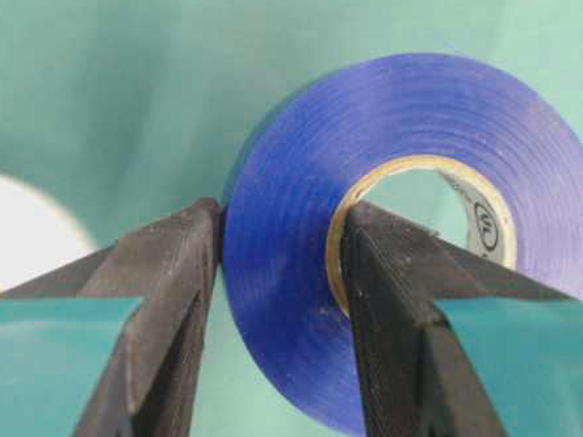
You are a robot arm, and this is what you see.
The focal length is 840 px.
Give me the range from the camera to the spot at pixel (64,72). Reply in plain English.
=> Along the camera's viewing axis, the spot at pixel (64,72) is 8.0 in out.
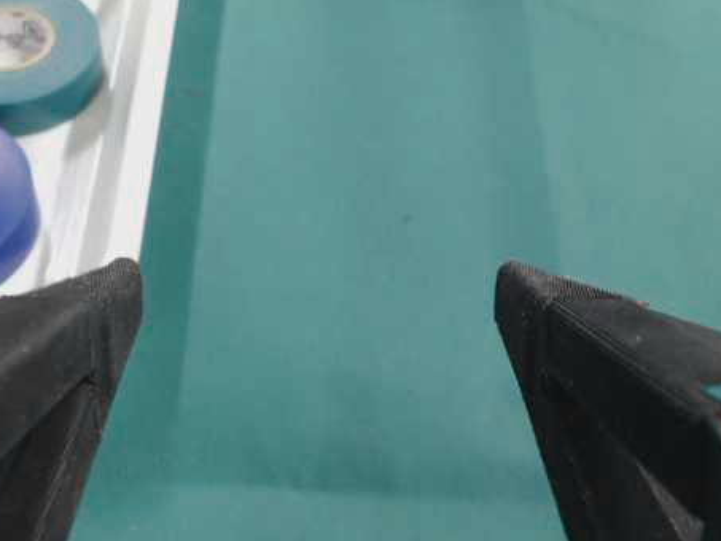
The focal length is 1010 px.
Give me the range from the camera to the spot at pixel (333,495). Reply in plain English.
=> Along the camera's viewing axis, the spot at pixel (333,495) is 12.2 in out.
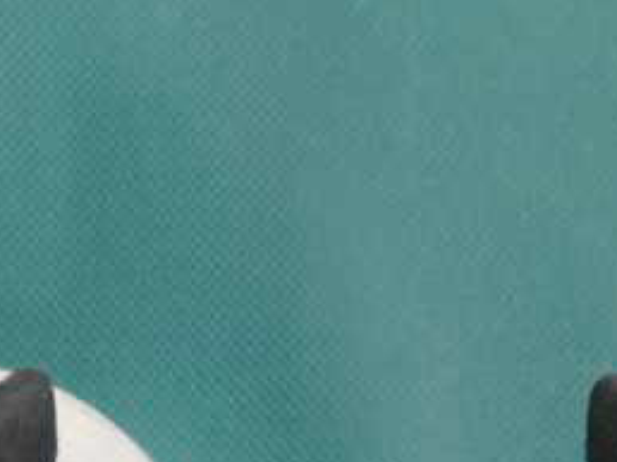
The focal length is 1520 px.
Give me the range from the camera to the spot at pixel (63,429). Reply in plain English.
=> Along the camera's viewing axis, the spot at pixel (63,429) is 8.6 in out.
